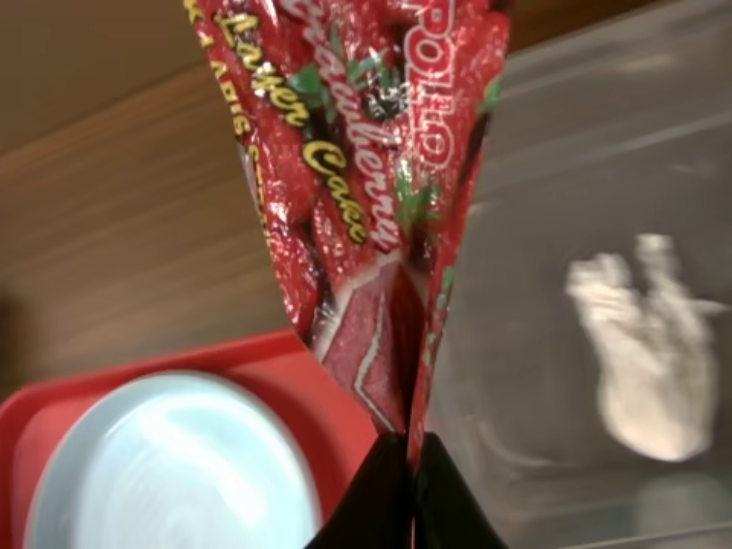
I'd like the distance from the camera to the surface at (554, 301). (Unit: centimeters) around 26.2cm
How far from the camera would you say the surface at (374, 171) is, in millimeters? around 76mm
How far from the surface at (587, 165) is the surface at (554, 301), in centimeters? around 8.0cm
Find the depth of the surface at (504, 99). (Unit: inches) around 11.6in
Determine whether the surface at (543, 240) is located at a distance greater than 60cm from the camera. no
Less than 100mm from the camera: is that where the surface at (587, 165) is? no
